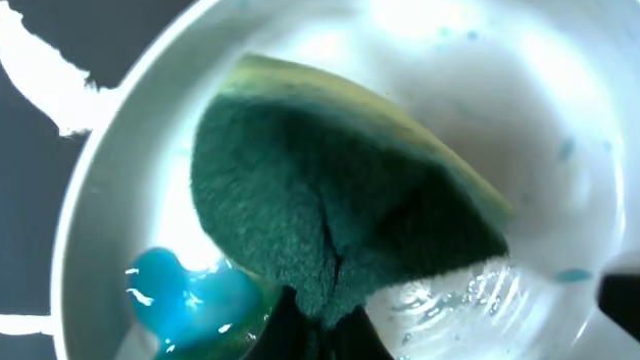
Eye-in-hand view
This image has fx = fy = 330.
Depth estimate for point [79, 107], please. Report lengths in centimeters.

about 8.1cm

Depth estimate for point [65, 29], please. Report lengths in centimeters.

about 7.7cm

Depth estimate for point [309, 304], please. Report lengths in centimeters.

about 7.6cm

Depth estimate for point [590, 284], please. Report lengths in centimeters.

about 13.1cm

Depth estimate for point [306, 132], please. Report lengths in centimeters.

about 8.9cm

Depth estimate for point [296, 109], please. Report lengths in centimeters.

about 8.9cm

